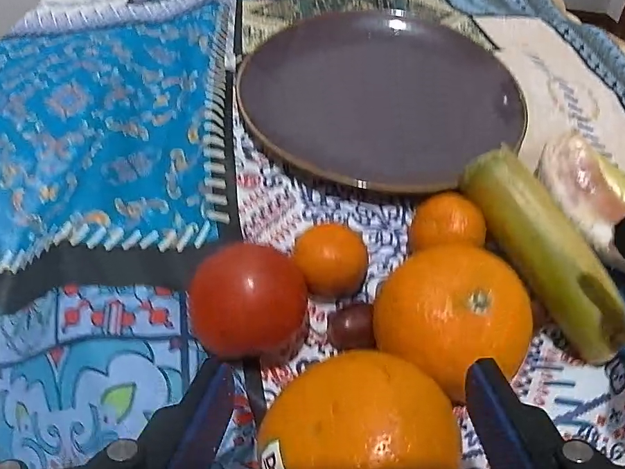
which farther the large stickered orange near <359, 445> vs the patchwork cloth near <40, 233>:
patchwork cloth
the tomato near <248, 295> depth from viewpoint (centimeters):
15.4
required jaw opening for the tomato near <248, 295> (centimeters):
4.7
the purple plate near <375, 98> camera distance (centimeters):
27.2
